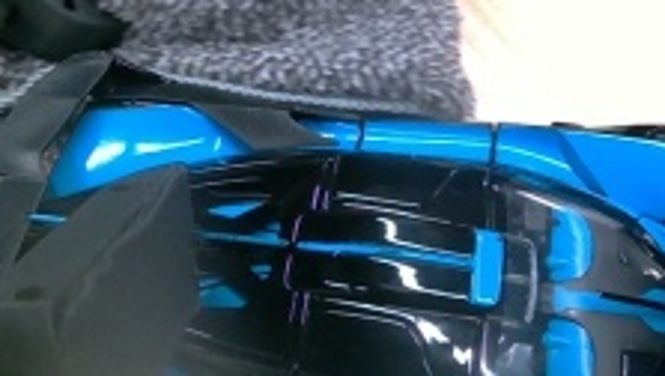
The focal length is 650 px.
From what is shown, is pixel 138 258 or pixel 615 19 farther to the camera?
pixel 615 19

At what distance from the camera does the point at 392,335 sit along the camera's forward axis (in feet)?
0.30

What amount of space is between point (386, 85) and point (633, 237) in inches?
2.17

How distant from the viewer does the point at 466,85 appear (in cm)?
13.9

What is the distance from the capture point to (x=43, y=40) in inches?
5.12

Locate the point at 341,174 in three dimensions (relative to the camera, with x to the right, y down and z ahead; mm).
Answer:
(2, -2, 104)

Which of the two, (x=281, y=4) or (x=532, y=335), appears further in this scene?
(x=281, y=4)

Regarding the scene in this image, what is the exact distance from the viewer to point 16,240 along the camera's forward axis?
0.368 feet

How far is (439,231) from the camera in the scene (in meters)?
0.10

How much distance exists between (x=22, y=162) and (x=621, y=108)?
120 mm

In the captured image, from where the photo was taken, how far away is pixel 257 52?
13.2 centimetres

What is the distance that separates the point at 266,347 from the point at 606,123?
0.09m

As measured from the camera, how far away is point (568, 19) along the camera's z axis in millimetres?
151

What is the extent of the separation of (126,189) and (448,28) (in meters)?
0.08

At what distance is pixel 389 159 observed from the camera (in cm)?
10.7

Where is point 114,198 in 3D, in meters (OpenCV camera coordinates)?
(-0.026, 0.001, 0.080)
